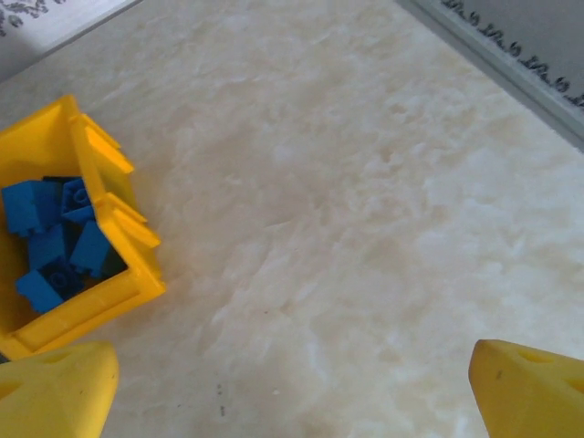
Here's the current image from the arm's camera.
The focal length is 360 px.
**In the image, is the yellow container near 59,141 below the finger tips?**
no

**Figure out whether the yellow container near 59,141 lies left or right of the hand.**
left

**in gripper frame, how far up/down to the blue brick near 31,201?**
down 4 cm

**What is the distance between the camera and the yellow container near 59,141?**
32 cm

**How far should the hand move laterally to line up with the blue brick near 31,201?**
left 21 cm

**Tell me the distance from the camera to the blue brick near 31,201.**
29 cm

